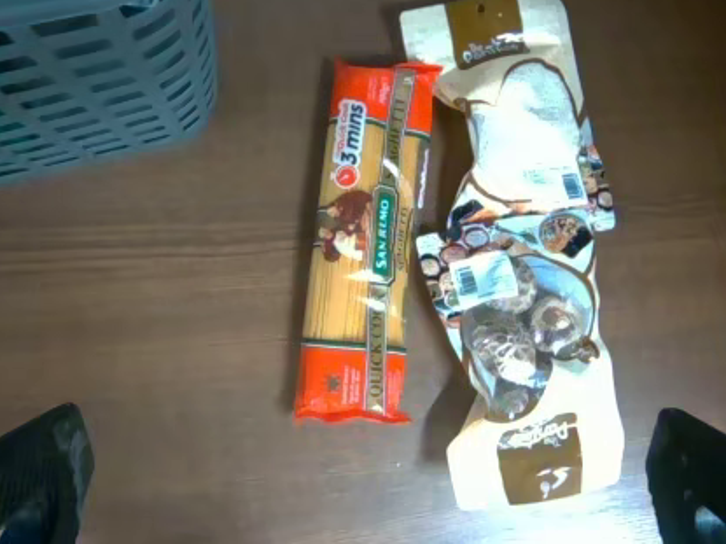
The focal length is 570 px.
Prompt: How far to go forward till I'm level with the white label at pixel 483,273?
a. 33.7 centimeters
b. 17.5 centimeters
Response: a. 33.7 centimeters

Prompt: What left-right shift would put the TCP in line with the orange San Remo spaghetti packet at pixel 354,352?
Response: left: 1.5 centimeters

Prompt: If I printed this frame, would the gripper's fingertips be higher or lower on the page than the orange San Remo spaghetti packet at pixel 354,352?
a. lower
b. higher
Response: a. lower

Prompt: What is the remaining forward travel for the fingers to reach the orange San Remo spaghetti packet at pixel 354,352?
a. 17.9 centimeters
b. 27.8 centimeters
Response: b. 27.8 centimeters

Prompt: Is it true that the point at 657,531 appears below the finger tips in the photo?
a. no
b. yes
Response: b. yes

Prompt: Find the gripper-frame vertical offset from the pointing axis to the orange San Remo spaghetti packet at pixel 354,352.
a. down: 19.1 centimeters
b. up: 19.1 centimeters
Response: a. down: 19.1 centimeters

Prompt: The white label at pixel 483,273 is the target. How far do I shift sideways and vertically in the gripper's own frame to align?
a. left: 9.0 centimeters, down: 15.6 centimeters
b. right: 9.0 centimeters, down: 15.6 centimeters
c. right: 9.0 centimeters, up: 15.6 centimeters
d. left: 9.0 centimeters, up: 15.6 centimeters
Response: b. right: 9.0 centimeters, down: 15.6 centimeters

